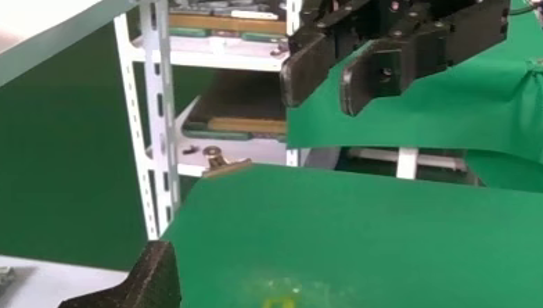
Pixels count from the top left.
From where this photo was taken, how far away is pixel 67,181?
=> Roughly 221.5 cm from the viewpoint.
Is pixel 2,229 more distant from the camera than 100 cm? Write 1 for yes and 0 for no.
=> 1
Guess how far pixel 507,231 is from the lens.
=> 72.1 cm or so.
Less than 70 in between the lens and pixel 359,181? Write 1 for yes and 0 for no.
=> 1
